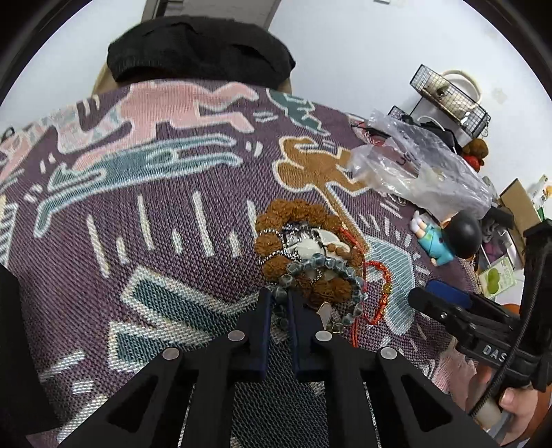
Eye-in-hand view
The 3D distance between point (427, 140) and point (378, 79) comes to six hundred ten millimetres.
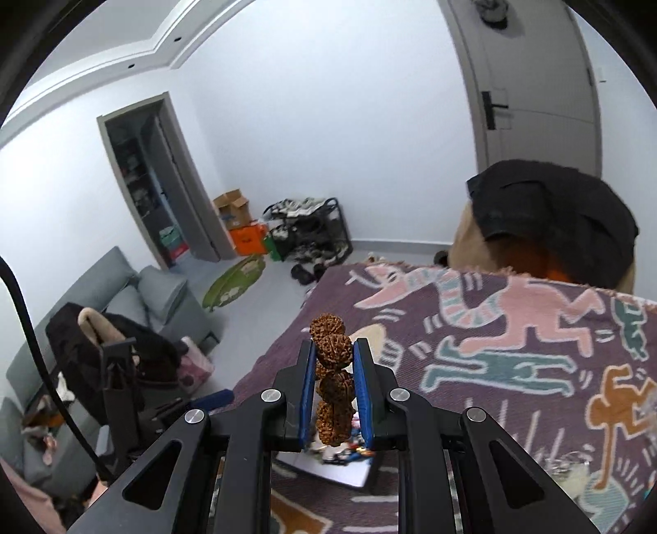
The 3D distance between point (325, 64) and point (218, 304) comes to two thousand twenty-one millimetres.
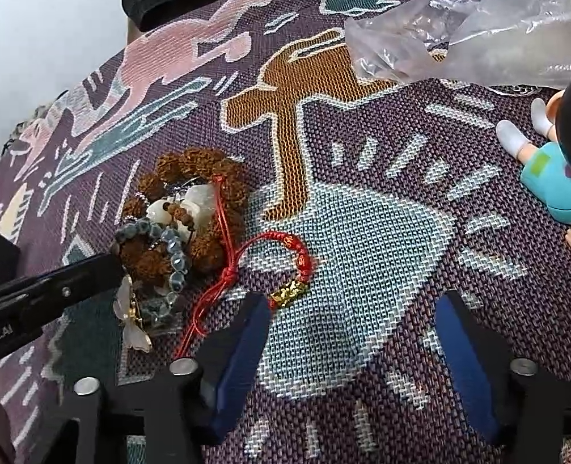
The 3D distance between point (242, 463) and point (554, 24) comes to two hundred twenty-three millimetres.
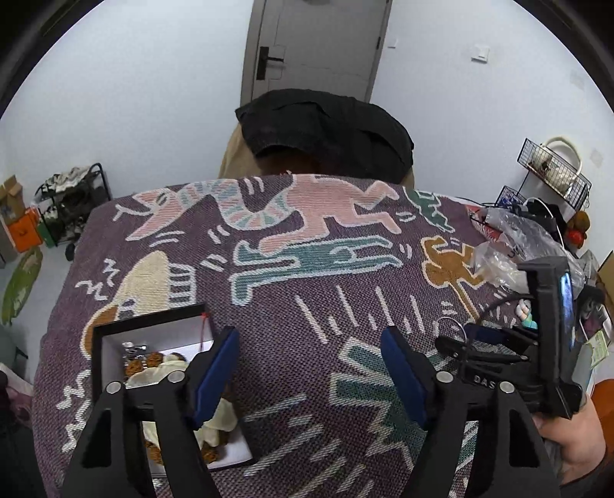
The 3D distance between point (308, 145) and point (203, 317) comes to four hundred seventy-six millimetres.
